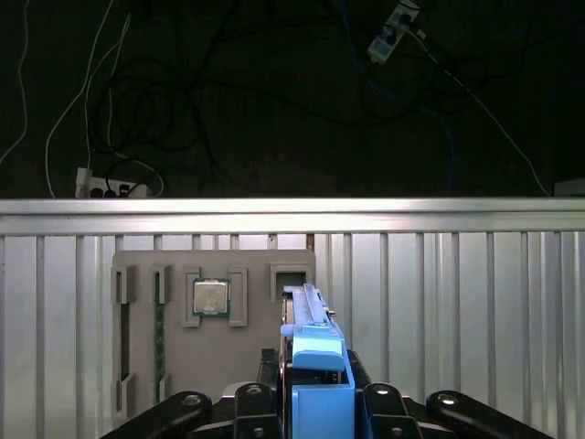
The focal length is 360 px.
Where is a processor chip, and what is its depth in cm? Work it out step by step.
Location: (210, 292)
Edge pixels: (211, 279), (211, 315)
Size in pixels = 315 - 279 = 36 px
Physical size: about 3.5 cm
Depth = focal length * physical size / size in pixels = 360 * 3.5 / 36 = 35.0 cm
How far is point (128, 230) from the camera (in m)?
0.375
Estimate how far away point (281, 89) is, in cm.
120.8
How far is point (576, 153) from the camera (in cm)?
126.6
